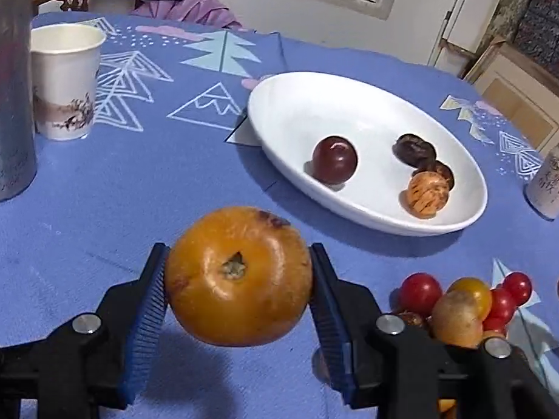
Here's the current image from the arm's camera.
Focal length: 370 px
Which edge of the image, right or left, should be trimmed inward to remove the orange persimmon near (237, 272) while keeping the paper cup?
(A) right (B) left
A
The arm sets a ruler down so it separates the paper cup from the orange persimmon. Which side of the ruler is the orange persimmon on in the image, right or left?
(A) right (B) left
A
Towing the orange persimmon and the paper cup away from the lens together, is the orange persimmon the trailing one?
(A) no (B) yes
B
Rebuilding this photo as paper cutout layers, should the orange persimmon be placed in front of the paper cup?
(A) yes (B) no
A
